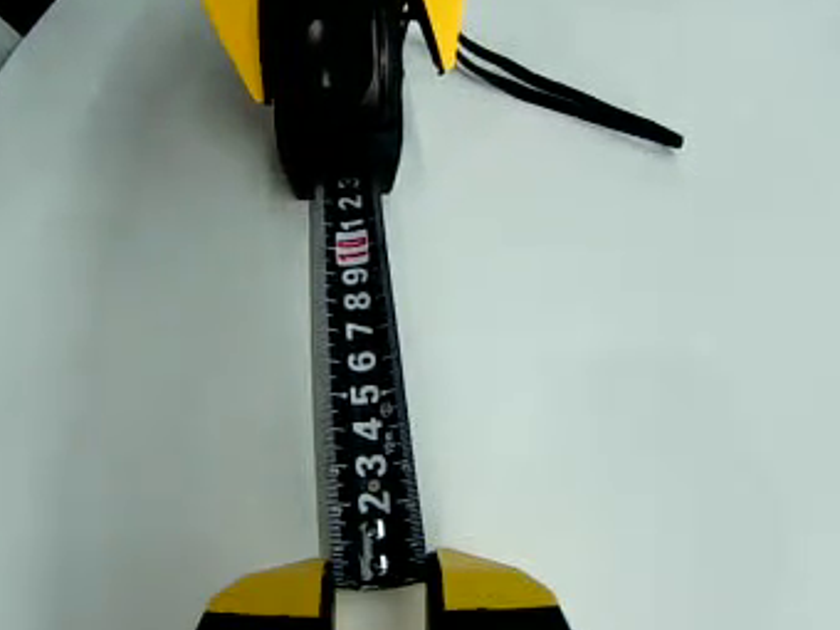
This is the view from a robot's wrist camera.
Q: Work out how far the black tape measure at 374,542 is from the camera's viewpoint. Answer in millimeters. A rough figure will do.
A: 116
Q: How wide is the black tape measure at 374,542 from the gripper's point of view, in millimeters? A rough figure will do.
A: 24
